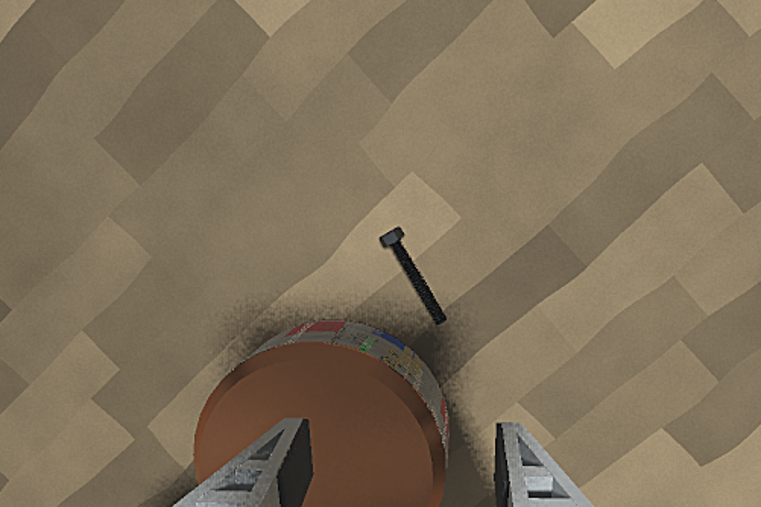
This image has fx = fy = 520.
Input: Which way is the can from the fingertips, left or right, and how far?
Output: 2.2 cm left
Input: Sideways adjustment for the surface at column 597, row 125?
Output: 5.9 cm right
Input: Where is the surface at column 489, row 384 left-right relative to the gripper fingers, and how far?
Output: 2.4 cm right
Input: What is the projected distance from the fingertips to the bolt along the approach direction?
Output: 8.9 cm
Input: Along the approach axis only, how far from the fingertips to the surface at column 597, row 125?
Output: 10.0 cm
